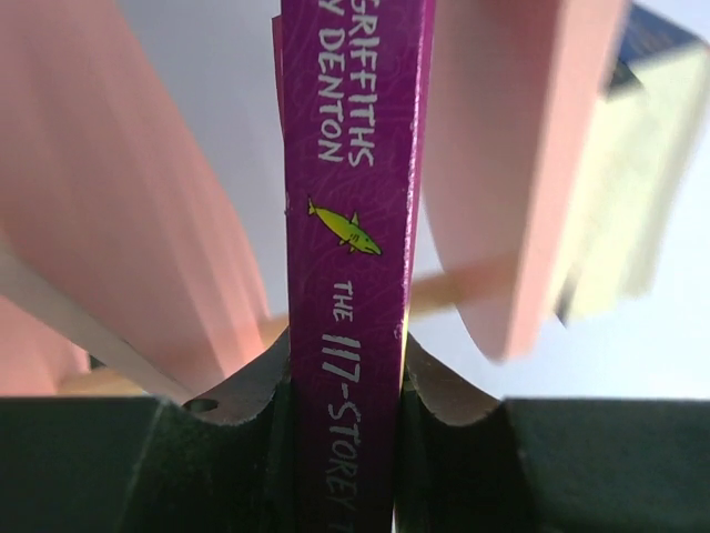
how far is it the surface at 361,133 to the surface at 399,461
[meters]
0.058 m.
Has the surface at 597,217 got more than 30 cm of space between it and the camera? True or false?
False.
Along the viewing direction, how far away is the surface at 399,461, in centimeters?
7.8 cm.
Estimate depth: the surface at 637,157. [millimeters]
153 mm.
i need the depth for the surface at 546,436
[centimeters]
3.2 cm.
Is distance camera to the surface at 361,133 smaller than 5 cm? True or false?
False.
